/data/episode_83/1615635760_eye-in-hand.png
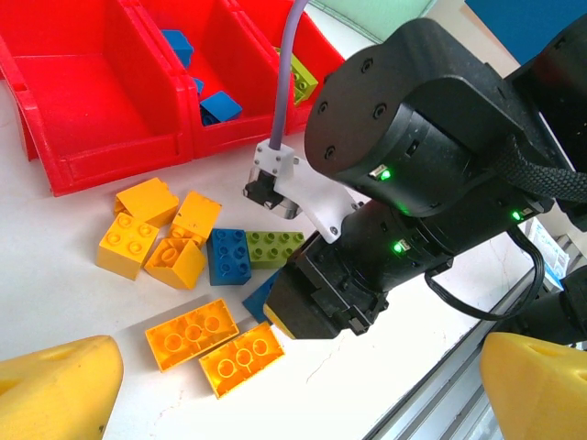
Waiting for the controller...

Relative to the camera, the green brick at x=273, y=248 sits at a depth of 13.3 inches.
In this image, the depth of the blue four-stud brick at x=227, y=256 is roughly 12.4 inches.
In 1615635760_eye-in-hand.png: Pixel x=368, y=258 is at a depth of 8.5 inches.
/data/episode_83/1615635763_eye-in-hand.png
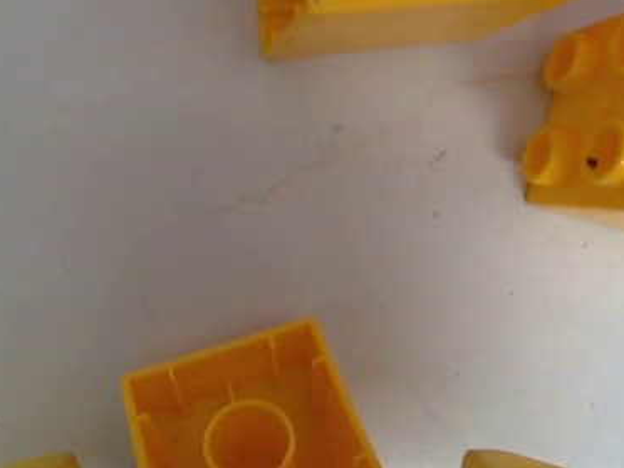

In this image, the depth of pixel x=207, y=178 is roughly 4.3 inches.
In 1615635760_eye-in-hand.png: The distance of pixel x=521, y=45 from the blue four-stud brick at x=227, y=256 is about 28.1 inches.
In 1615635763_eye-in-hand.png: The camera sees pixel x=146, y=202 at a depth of 4.2 inches.
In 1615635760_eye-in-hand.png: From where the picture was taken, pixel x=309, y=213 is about 8.9 inches away.
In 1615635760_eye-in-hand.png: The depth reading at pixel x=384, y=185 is 5.6 inches.
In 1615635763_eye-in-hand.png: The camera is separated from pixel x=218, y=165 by 4.3 inches.
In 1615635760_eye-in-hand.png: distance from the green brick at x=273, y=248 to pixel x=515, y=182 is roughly 9.0 inches
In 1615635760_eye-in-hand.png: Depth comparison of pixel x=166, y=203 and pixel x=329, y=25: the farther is pixel x=329, y=25.
